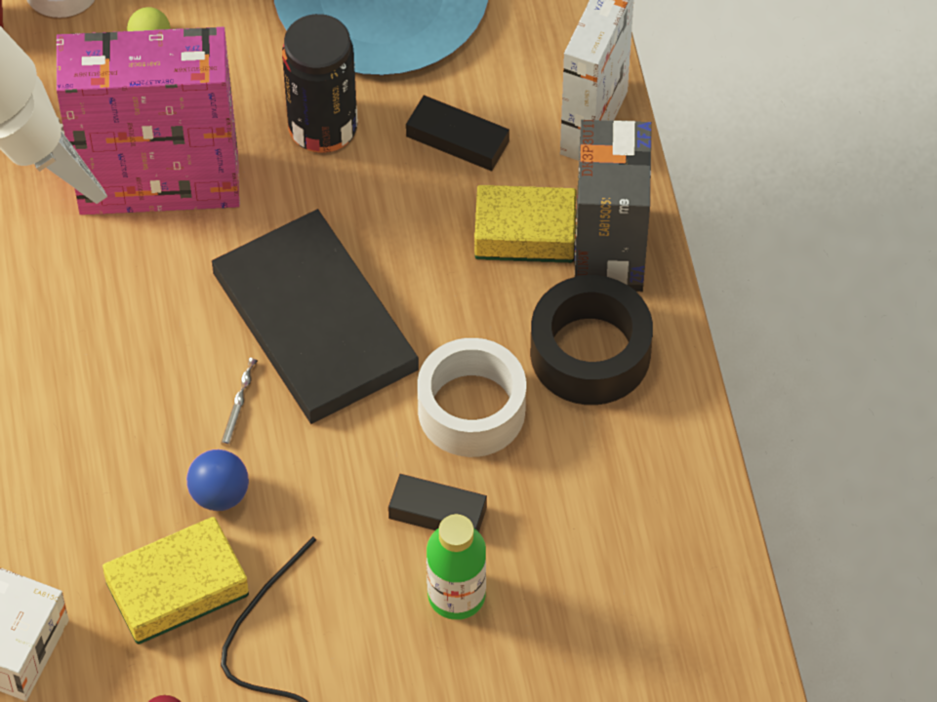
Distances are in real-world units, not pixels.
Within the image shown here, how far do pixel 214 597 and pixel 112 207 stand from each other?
0.444 metres

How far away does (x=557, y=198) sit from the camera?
3167mm

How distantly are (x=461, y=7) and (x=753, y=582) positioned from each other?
0.693 m

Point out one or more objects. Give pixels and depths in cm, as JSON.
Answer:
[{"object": "ball", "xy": [218, 480], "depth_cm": 299.5}, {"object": "box", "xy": [595, 68], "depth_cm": 309.6}]

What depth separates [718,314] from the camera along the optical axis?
13.238 feet

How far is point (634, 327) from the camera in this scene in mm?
3084

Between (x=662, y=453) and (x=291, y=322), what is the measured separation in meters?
0.370

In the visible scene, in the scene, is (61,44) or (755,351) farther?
(755,351)

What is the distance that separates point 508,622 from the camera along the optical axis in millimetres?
2981

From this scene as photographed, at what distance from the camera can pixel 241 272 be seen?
3.142 meters

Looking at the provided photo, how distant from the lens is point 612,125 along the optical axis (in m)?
3.077

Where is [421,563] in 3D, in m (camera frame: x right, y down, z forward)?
(-0.043, 0.193, 3.012)

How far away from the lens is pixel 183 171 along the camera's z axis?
3150 millimetres

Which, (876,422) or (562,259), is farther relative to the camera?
(876,422)

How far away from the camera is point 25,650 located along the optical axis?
2901 millimetres

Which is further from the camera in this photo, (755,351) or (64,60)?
(755,351)

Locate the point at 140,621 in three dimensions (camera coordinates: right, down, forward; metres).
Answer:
(-0.292, 0.241, 2.943)

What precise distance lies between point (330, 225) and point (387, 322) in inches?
5.49
